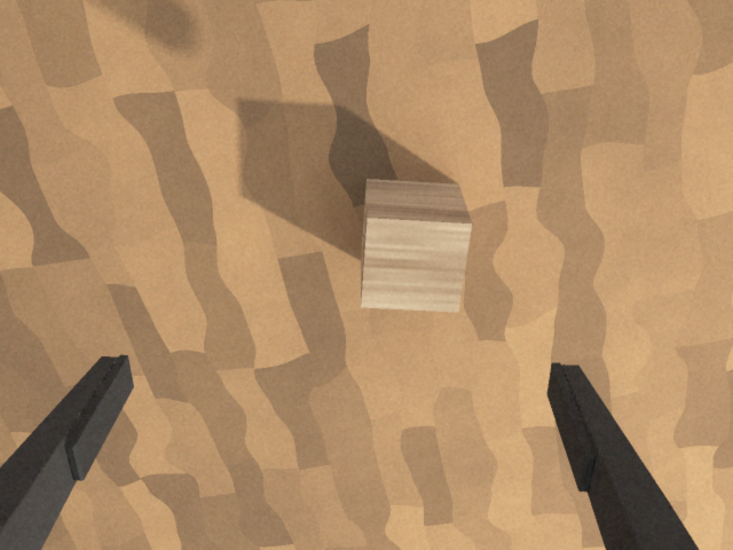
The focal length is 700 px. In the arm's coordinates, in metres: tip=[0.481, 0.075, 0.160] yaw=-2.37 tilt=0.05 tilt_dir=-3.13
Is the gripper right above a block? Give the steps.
Block: at (414, 245)
Where the gripper would land: (344, 242)
Error right in the image ≈ 0.020 m
Error up in the image ≈ 0.013 m
Image right, in the arm's axes = (cos(yaw), sin(yaw)) = (cos(-2.37), sin(-2.37)) = (-0.717, -0.697)
Image up, in the arm's axes = (-sin(yaw), cos(yaw)) = (0.697, -0.717)
Move = error right * image right + error up * image up = 0.020 * (-0.717, -0.697) + 0.013 * (0.697, -0.717) = (-0.005, -0.023) m
New position = tip + move = (0.481, 0.075) + (-0.005, -0.023) = (0.476, 0.052) m
Distance to move = sqrt((-0.005)^2 + (-0.023)^2) = 0.024 m
Lined up (within 0.02 m)? 0.024 >= 0.02, so no
